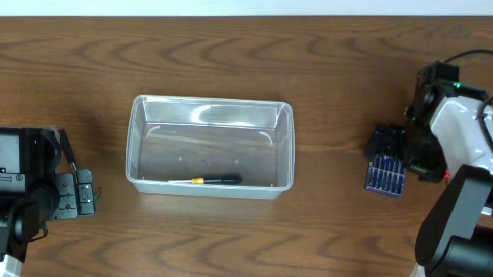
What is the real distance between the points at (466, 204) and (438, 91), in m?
0.23
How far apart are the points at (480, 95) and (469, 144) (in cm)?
14.1
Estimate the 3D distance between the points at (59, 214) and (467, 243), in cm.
49.5
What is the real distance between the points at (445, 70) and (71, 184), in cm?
60.3
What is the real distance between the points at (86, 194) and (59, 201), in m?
0.04
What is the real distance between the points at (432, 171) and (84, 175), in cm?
59.0
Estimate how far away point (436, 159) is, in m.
0.81
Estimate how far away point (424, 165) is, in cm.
80.5
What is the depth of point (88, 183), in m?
0.66
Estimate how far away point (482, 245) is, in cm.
49.8
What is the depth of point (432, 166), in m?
0.80
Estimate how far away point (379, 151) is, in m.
0.82
